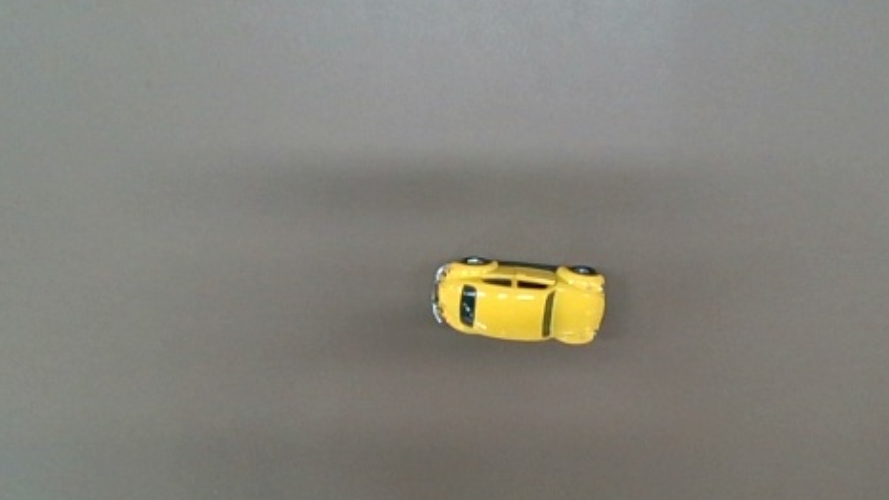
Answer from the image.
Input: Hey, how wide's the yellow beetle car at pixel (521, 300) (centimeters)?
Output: It measures about 4.8 cm.
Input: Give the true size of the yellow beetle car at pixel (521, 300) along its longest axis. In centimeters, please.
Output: I make the yellow beetle car at pixel (521, 300) about 10.9 cm.
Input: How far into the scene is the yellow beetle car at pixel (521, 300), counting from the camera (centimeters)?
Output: Around 44.9 cm.
